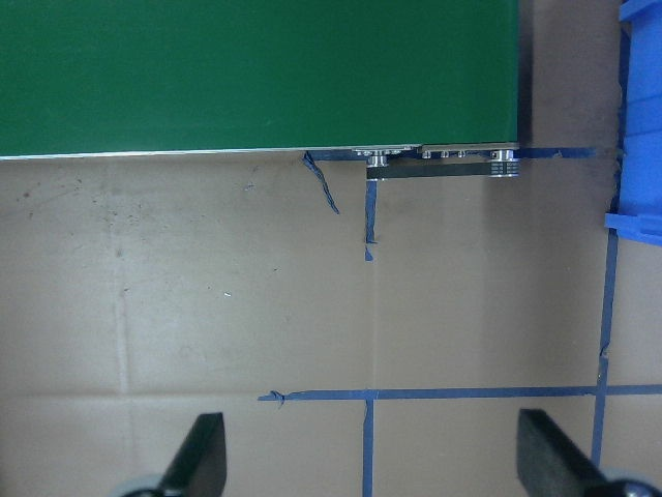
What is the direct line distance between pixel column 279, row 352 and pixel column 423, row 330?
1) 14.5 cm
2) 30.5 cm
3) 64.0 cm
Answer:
1) 14.5 cm
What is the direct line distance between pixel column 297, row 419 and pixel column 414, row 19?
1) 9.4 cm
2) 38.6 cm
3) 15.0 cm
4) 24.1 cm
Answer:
2) 38.6 cm
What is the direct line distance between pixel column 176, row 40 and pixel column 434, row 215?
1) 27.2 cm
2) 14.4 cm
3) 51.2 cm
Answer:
1) 27.2 cm
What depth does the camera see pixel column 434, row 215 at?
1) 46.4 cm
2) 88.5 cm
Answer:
1) 46.4 cm
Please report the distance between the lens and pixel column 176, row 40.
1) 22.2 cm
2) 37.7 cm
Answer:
2) 37.7 cm
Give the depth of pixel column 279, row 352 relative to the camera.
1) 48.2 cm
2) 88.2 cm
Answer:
1) 48.2 cm
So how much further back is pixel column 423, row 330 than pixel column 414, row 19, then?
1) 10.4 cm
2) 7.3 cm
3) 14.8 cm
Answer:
1) 10.4 cm
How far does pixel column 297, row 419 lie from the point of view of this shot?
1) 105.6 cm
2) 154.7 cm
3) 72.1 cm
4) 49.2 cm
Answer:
4) 49.2 cm
